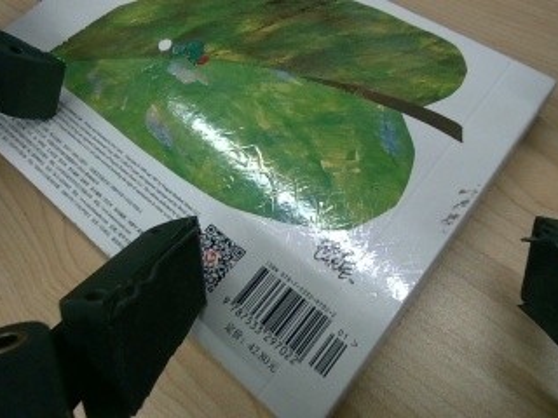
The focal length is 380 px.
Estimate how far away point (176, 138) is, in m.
0.11
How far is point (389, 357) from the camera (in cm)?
10.7
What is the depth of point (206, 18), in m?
0.15
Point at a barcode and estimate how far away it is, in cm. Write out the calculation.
Position in the image: (276, 305)
Edge pixels: (247, 283), (316, 342)
Apparent span = √((316 - 247)² + (342 - 283)²) = 91 px
Physical span ≈ 2.1 cm
Depth = focal length · physical span / apparent span = 380 · 2.1 / 91 = 8.8 cm
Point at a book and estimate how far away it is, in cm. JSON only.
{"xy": [314, 122], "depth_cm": 10.6}
